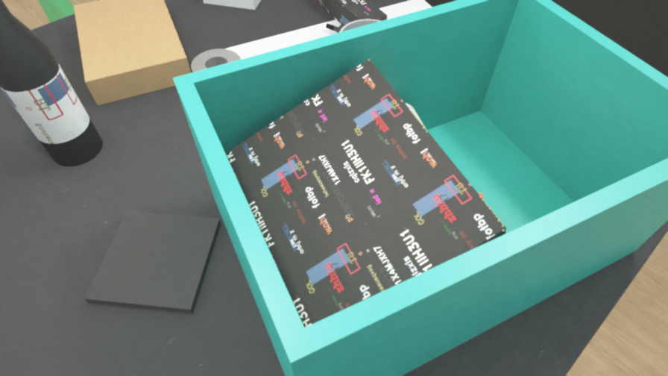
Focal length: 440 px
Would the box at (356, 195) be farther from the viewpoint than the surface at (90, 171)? No.
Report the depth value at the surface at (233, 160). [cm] 41.5 cm.
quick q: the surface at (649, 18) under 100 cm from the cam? Yes.
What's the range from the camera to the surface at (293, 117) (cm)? 41.3 cm.
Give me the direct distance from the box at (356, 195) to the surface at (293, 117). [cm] 10.7 cm.
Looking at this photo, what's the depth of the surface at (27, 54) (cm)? 43.2 cm.
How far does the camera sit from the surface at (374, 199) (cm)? 35.2 cm.
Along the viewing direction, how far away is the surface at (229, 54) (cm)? 64.8 cm.
